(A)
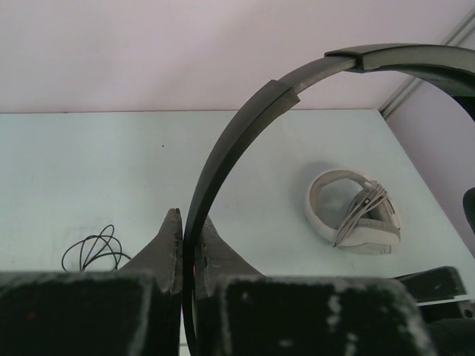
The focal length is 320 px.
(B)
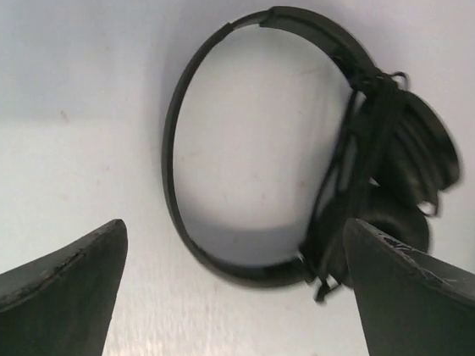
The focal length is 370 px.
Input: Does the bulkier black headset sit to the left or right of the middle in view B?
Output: right
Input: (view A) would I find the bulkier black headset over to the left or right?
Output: right
